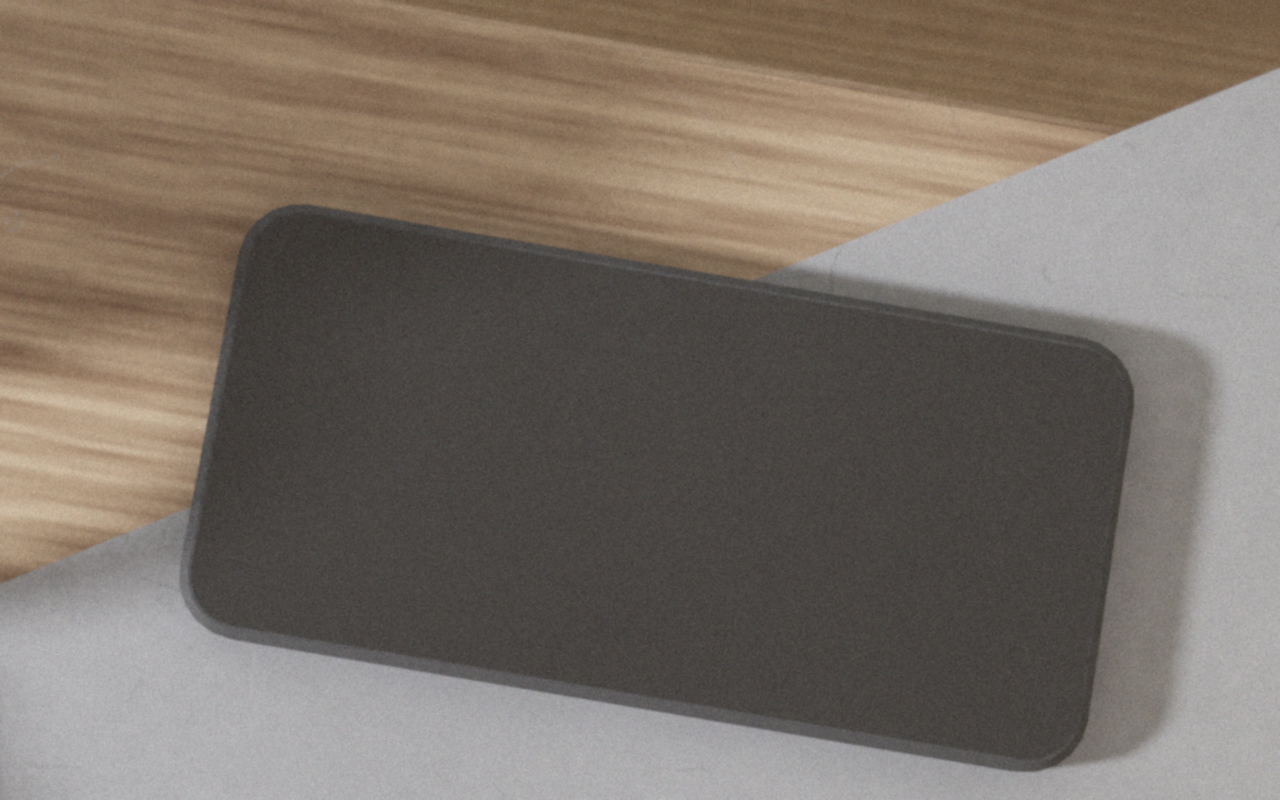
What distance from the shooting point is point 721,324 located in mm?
485

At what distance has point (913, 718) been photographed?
0.479 meters

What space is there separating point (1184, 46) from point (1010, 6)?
6.9 centimetres

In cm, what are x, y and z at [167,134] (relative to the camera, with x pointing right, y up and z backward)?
(-7.8, 4.4, -49.5)

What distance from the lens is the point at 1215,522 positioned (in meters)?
0.493

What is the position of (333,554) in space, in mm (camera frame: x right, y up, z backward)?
(-49, -25, -478)

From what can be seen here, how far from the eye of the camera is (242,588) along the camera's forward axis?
18.77 inches

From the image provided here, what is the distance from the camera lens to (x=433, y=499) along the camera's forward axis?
0.480 m

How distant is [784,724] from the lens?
0.478 metres

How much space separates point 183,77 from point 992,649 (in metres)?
0.163

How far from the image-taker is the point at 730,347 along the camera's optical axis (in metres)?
0.485

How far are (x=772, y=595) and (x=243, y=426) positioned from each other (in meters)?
0.089

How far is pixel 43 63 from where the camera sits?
0.495m

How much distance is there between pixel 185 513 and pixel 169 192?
0.053 metres
